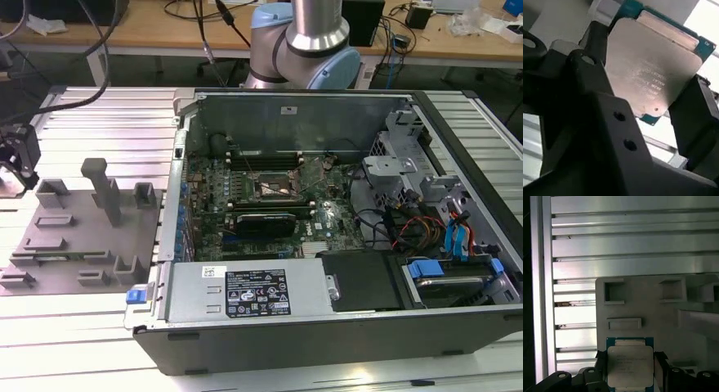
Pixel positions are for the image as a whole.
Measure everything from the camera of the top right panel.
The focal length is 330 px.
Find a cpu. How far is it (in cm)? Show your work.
Pixel: (651, 60)
Endpoints: (607, 39), (684, 86)
Apparent size = √((684 - 607)² + (86 - 39)²) = 90 px
Physical size ≈ 4.1 cm
Distance = focal length × physical size / apparent size = 330 × 4.1 / 90 = 15.0 cm
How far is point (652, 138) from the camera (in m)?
0.347
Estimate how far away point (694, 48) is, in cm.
14.1
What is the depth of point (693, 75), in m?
0.146
